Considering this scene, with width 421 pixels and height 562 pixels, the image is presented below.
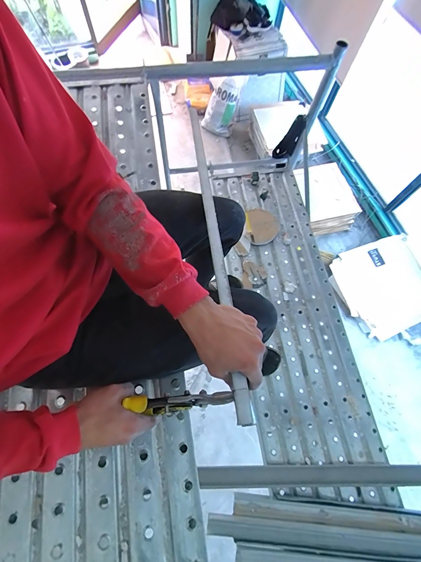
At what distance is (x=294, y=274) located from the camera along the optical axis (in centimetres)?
108.8

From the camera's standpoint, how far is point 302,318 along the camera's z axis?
1021mm

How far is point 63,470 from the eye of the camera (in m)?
0.447

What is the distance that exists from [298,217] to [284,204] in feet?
0.287

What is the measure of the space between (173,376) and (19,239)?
341 mm

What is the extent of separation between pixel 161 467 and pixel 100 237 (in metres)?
0.393

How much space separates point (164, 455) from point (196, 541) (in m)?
0.130

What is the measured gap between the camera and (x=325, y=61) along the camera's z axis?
94.2 centimetres

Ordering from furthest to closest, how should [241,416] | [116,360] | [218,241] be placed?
[218,241]
[116,360]
[241,416]

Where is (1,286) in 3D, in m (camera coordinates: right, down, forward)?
(-0.224, 0.006, 0.290)

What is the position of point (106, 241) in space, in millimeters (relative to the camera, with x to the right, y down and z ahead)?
(-135, -51, 352)

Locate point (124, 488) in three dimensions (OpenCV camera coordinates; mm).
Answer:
(-141, 340, 447)

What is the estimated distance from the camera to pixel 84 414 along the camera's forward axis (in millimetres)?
349

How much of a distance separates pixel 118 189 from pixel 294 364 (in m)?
0.844

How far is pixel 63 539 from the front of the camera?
1.371 ft

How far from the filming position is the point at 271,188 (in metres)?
1.230

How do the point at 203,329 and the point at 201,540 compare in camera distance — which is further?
the point at 201,540

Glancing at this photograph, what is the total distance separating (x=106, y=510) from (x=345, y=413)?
2.554 feet

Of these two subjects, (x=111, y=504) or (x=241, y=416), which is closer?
(x=241, y=416)

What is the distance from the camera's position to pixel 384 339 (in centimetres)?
236.7

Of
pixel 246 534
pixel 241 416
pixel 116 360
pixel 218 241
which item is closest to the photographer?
pixel 241 416

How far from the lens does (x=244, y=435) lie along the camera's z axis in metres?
2.150
